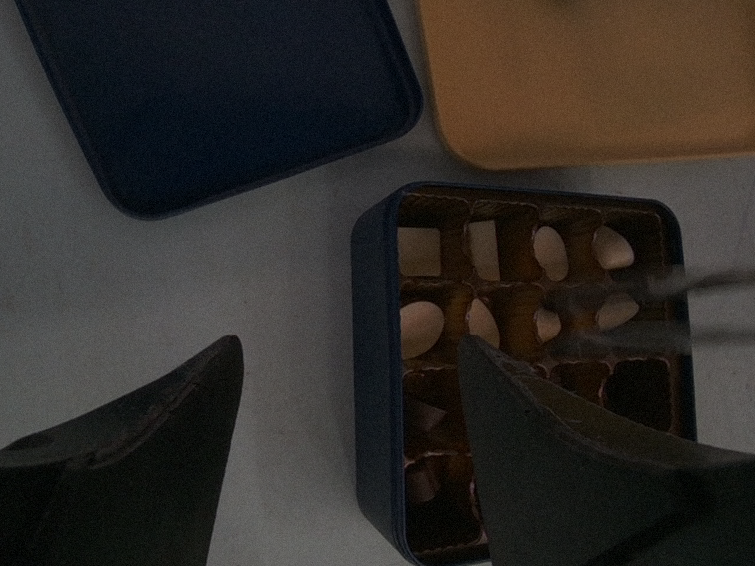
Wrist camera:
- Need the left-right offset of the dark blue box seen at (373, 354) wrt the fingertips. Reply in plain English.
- That's 1.1 centimetres to the right.
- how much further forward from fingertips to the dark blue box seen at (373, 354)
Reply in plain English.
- About 5.5 centimetres.
